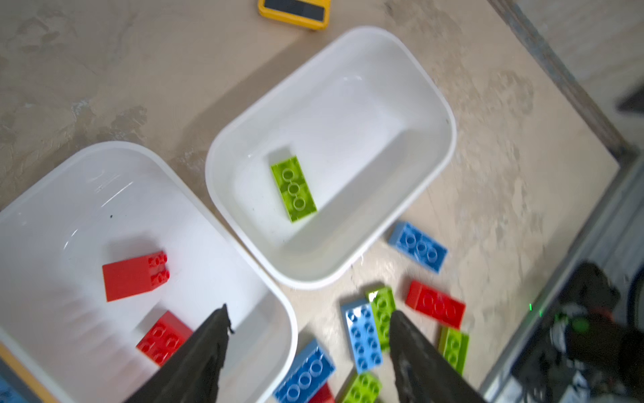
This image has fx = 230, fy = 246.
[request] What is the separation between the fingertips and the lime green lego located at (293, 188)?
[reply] Around 0.168 m
